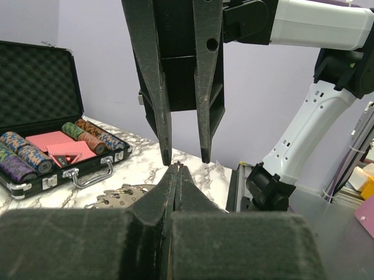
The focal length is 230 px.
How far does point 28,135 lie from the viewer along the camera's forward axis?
1.891 ft

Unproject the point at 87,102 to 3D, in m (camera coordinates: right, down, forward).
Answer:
(-0.372, -0.141, 0.865)

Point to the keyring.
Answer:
(113, 198)

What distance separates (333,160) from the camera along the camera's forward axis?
0.71 meters

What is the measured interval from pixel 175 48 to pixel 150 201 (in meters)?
0.13

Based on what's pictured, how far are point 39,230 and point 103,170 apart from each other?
568 millimetres

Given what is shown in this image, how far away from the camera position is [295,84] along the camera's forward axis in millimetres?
679

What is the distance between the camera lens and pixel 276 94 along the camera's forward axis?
2.303 ft

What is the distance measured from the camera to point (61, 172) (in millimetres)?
463

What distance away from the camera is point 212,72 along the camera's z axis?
0.16 m

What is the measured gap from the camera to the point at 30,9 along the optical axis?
26.93 inches

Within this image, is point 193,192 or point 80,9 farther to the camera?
point 80,9

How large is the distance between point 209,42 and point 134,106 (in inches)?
27.32

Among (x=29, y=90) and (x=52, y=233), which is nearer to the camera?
(x=52, y=233)

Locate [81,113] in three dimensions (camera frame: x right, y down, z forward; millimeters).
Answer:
(-330, -83, 721)

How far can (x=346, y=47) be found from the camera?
34.1 cm

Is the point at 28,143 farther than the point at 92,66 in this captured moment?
No

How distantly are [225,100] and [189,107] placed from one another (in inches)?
21.73
